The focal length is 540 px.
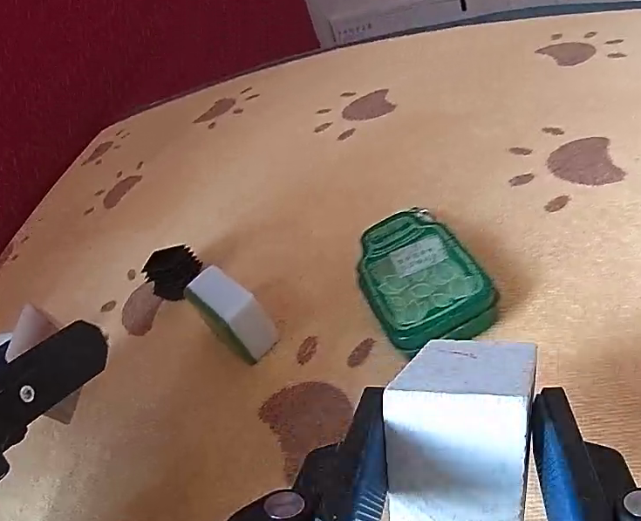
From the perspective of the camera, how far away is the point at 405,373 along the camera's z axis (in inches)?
4.50

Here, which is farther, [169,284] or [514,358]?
[169,284]

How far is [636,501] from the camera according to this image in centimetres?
6.7

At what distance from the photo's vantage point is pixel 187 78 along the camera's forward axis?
88.4 cm

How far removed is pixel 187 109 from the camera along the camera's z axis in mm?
515

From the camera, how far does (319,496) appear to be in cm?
8.4

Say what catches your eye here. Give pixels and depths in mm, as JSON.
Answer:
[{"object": "white block", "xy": [457, 469], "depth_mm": 103}, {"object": "yellow paw-print cloth", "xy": [640, 277], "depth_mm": 181}]

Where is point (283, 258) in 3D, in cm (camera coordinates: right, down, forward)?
(-1.9, -0.1, 27.4)

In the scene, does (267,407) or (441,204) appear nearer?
(267,407)

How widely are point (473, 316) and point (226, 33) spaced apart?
100.5cm

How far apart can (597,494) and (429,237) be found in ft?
0.490

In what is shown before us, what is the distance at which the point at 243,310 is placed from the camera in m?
0.217

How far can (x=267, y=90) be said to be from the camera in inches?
18.24

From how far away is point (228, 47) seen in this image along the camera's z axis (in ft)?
3.382

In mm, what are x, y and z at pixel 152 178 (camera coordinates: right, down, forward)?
(-140, -65, 422)

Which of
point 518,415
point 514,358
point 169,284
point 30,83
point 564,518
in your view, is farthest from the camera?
point 30,83

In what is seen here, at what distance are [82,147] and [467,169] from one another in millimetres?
539

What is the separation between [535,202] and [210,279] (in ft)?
0.498
